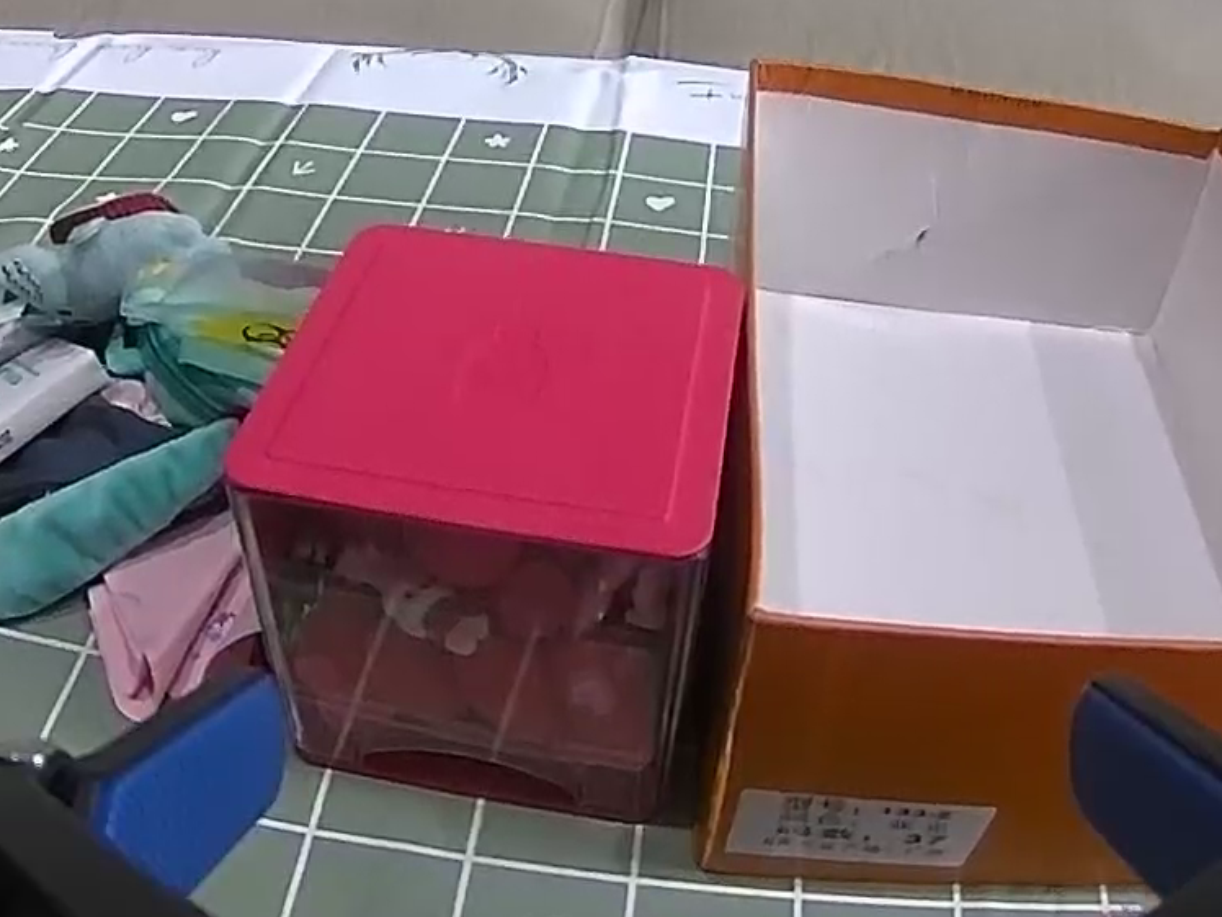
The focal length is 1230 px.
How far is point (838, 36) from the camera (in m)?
0.800
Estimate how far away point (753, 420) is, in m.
0.296
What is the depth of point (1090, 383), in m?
0.511
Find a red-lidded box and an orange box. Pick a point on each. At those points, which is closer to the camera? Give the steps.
Red-lidded box: pixel (477, 451), depth ≈ 28.3 cm
Orange box: pixel (1069, 422), depth ≈ 49.1 cm
Compare the depths: 28.3 < 49.1
Closer: red-lidded box
